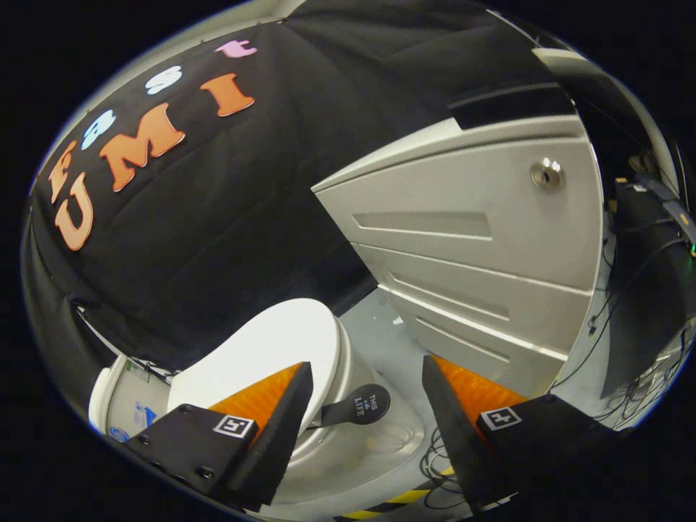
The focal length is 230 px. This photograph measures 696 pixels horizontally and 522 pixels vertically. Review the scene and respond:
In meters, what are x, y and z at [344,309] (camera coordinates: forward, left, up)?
(1.469, 0.023, -0.359)

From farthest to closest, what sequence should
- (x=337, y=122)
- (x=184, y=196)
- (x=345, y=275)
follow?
(x=345, y=275)
(x=337, y=122)
(x=184, y=196)

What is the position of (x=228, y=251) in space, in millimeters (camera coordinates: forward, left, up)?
(1072, 604, 58)

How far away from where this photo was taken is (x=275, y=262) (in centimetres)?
120.3

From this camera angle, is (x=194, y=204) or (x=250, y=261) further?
(x=250, y=261)

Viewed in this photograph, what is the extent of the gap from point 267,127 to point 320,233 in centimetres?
72.7

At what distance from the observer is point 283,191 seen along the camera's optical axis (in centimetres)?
108.6

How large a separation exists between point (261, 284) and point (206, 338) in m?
0.567

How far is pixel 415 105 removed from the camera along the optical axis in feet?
3.066

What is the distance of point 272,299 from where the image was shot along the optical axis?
1267mm

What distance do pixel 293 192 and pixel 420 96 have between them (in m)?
0.914

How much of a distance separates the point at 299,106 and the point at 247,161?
1.419 feet

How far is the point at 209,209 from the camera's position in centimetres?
95.6

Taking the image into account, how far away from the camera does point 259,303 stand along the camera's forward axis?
1.244 meters

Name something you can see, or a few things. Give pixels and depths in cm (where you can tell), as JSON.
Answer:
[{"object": "black cloth wall", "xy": [242, 217], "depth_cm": 104.6}, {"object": "white toilet", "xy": [336, 443]}, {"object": "white cistern", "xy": [118, 407]}, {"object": "grey drawer cabinet", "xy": [473, 247]}]

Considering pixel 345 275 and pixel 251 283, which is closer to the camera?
pixel 251 283

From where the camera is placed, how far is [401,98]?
0.923 m

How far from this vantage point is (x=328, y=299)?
1.433m
